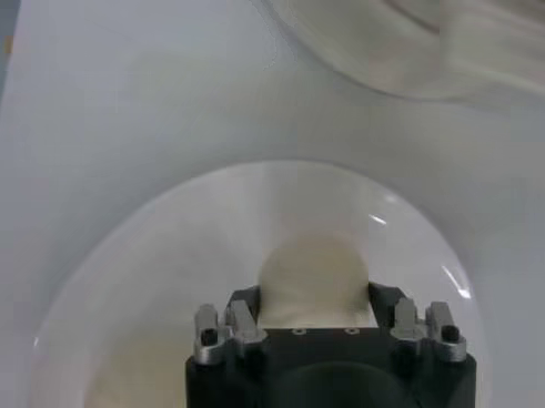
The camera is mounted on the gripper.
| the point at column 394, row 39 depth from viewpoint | 0.21 m |
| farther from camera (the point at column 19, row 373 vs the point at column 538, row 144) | the point at column 538, row 144 |
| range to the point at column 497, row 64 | 0.16 m |
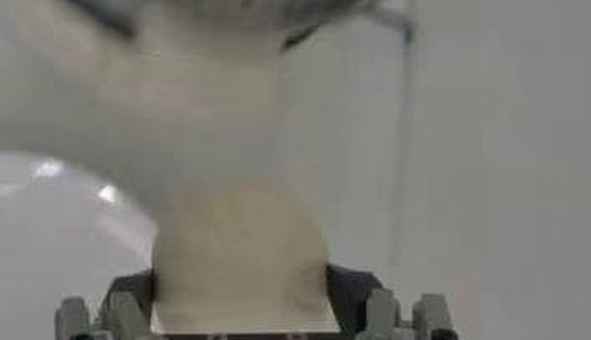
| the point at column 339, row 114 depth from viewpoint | 0.59 m |
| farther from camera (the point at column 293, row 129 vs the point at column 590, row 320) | the point at column 590, row 320 |
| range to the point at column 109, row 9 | 0.30 m |
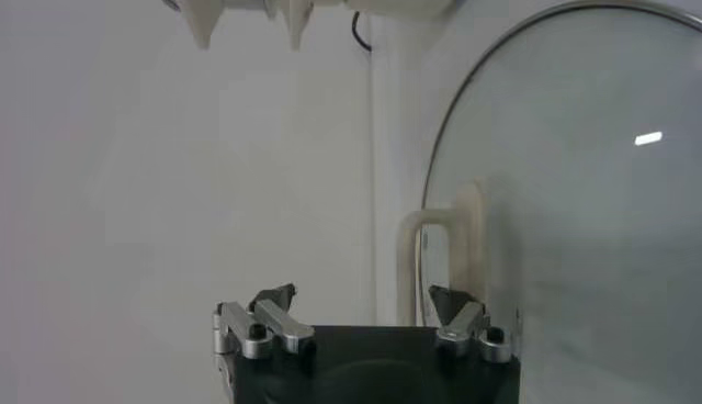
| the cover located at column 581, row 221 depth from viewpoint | 0.17 m |
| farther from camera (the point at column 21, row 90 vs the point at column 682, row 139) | the point at column 21, row 90 |
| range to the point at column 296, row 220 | 0.55 m |
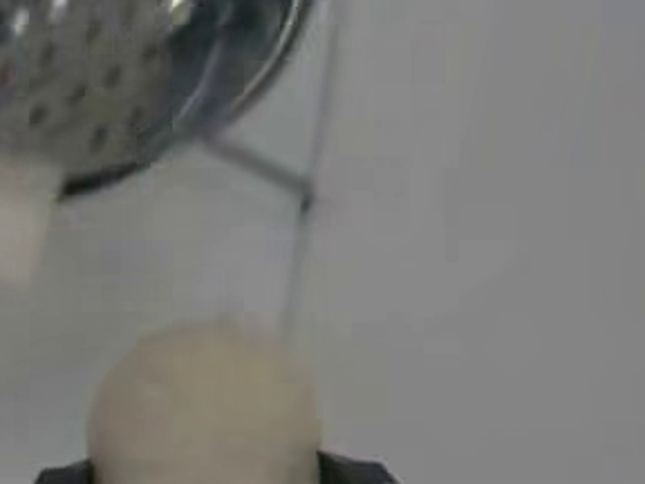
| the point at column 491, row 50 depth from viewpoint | 0.60 m |
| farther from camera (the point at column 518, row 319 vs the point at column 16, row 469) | the point at column 518, row 319 |
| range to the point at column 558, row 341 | 0.54 m |
